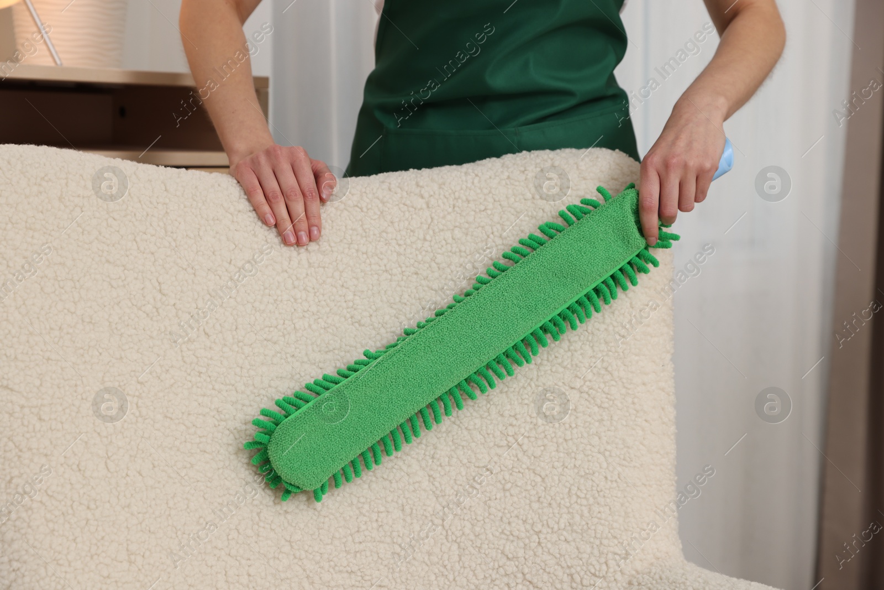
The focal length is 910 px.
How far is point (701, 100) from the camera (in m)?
0.994
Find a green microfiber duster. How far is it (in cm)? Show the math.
Location: (457, 346)
Edge pixels: (266, 478), (637, 223)
Apparent span = √((637 − 266)² + (478 − 223)²) = 450 px
Real span ≈ 46.0 cm
Distance = focal length × real span / apparent span = 910 × 46.0 / 450 = 93.0 cm
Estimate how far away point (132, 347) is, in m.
0.877
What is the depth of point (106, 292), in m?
0.877
